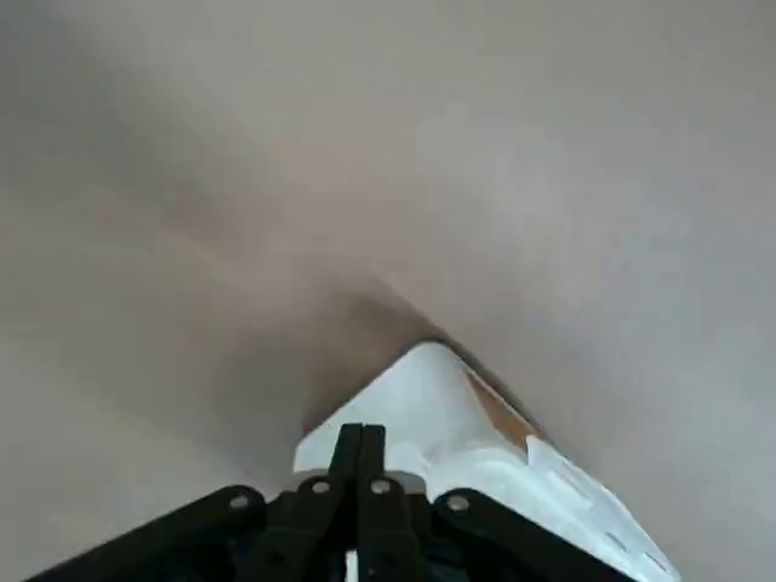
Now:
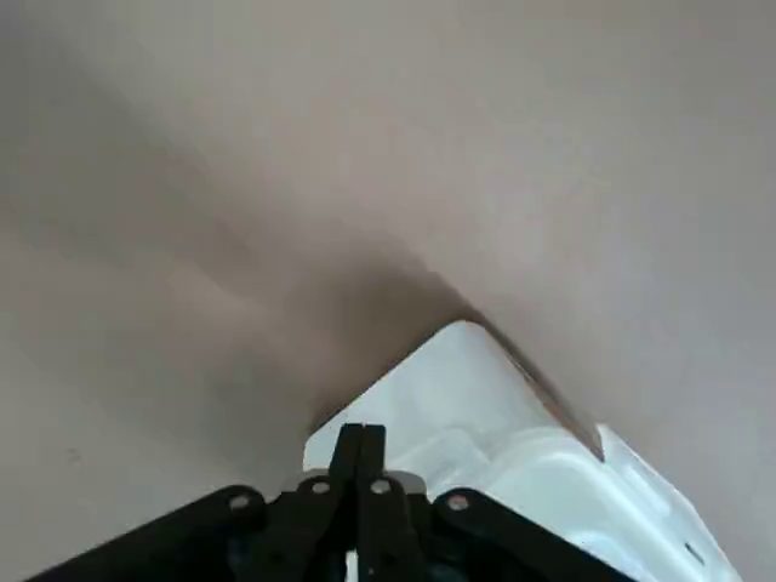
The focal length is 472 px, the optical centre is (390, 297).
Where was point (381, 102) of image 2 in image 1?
[356, 158]
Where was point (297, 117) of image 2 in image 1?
[284, 171]
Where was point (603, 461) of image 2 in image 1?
[528, 466]
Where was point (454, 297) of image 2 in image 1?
[424, 321]
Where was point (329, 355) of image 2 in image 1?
[315, 370]
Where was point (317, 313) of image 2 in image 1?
[304, 334]
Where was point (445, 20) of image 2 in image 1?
[409, 91]
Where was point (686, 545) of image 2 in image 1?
[608, 534]
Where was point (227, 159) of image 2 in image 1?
[225, 207]
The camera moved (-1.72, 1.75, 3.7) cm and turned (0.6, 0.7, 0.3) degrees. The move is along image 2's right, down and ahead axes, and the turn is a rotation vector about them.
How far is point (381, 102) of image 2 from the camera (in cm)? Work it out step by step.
Match in image 1: (356, 158)
Lens distortion: small
Corrected for the turn = (356, 158) rotated by (-0.6, -0.7, -0.3) degrees = (350, 163)
Disparity in y = 163 − 102 = 61 px
Pixels from centre = 163 − 297 = -134 px
Depth = (focal length × move down − pixels from centre × move ahead) ÷ disparity = (472 × 1.75 − (-134) × 3.7) ÷ 61 = (826 − (-495.8)) ÷ 61 = 1321.8 ÷ 61 = 21.7 cm
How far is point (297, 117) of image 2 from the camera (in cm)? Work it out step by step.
Match in image 1: (284, 171)
Lens distortion: small
Corrected for the turn = (284, 171) rotated by (-0.6, -0.7, -0.3) degrees = (278, 177)
Disparity in y = 177 − 117 = 60 px
Pixels from centre = 177 − 297 = -120 px
Depth = (focal length × move down − pixels from centre × move ahead) ÷ disparity = (472 × 1.75 − (-120) × 3.7) ÷ 60 = (826 − (-444)) ÷ 60 = 1270 ÷ 60 = 21.2 cm
